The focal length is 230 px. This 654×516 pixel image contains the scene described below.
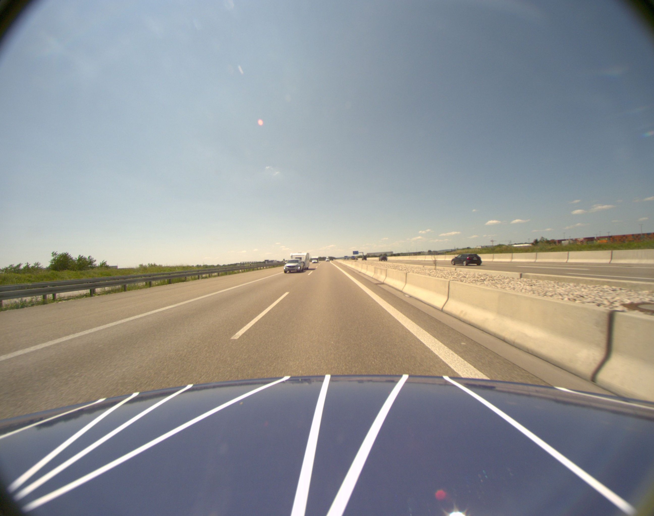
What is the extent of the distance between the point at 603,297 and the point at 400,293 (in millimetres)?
5797

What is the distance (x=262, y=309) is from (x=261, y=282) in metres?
9.60

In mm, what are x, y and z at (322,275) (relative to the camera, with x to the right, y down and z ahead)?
(-565, 1415, 22120)

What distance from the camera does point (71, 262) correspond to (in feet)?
244

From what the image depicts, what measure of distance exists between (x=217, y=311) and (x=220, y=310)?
0.22 metres

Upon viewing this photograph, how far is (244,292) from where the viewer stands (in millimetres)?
12153

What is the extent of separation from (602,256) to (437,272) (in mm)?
21171

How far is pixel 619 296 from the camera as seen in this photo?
4327 mm

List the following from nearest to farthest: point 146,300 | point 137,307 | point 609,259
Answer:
point 137,307 < point 146,300 < point 609,259

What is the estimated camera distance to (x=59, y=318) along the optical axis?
298 inches

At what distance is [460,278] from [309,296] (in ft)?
19.6

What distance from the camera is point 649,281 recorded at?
32.2ft

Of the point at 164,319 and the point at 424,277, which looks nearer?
the point at 164,319

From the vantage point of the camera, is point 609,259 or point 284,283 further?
point 609,259

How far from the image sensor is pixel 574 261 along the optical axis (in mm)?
22358

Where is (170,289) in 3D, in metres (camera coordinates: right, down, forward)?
(-10.11, 1.87, 14.73)

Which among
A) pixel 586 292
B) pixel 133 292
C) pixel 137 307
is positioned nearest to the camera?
pixel 586 292

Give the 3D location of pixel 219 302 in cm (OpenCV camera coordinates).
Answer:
(-448, 172, 949)

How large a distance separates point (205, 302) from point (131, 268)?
3379cm

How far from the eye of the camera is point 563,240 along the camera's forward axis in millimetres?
27565

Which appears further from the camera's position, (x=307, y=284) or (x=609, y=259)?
(x=609, y=259)

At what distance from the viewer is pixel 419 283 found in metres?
8.05

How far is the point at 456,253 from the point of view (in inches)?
1969
